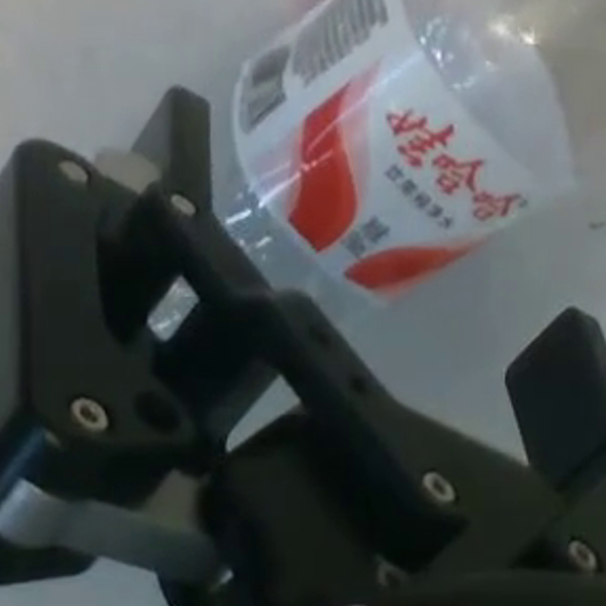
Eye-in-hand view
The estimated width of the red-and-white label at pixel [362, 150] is 4.7 cm.
